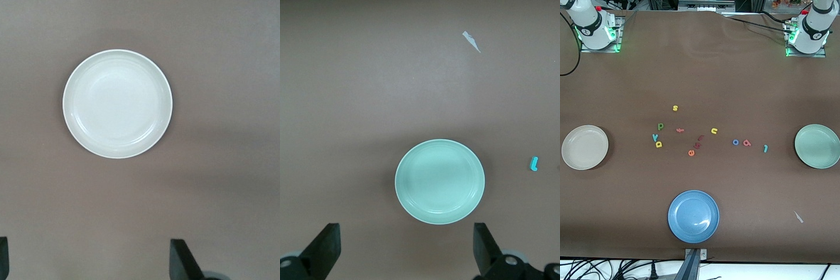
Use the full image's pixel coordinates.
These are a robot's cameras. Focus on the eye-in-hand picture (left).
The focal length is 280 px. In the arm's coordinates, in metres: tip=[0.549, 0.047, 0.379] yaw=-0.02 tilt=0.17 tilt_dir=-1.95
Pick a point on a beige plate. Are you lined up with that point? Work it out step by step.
Beige plate: at (118, 104)
Going straight down, the gripper lands at: (113, 122)
Offset right in the image ≈ 0.009 m
Offset up in the image ≈ 0.034 m
Image right, in the arm's axes = (cos(yaw), sin(yaw)) = (cos(-0.02), sin(-0.02)) = (1.000, -0.020)
Image up, in the arm's axes = (-sin(yaw), cos(yaw)) = (0.020, 1.000)
Move = offset right × image right + offset up × image up = 0.009 × (1.000, -0.020) + 0.034 × (0.020, 1.000) = (0.010, 0.034) m
Target = tip + move = (0.549, 0.047) + (0.010, 0.034) = (0.559, 0.081) m
Distance to move = √(0.010² + 0.034²) = 0.035 m
Lined up (within 0.02 m)? 0.035 ≥ 0.02, so no
